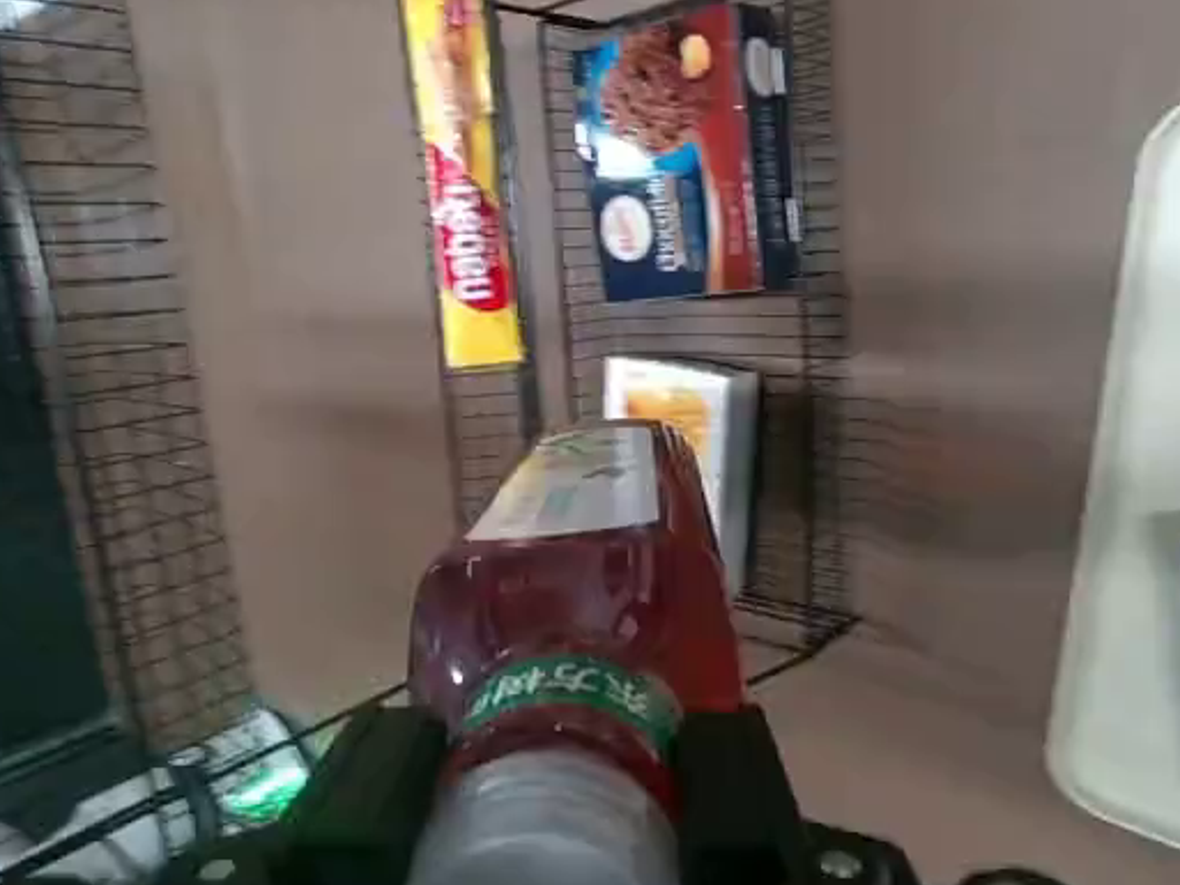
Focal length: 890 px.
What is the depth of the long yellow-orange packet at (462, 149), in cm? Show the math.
Real size ~ 3.2 cm
Edges: (425, 154), (494, 146)
Apparent size = sqrt((494 - 425)**2 + (154 - 146)**2) = 69 px
Depth = focal length * real size / apparent size = 890 * 3.2 / 69 = 41.3 cm
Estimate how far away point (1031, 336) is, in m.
0.468
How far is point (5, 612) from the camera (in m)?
1.587
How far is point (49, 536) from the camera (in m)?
1.613
